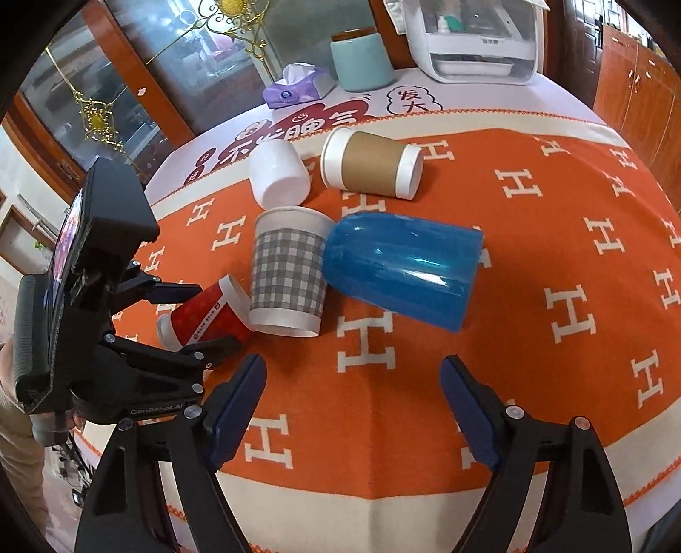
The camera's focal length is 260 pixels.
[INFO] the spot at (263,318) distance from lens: 177 mm
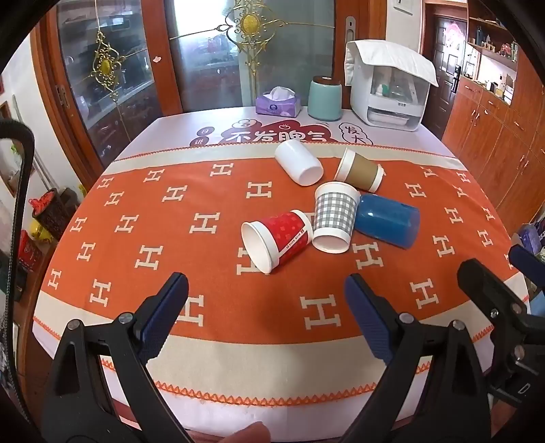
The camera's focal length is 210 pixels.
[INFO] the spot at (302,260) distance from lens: 309 mm
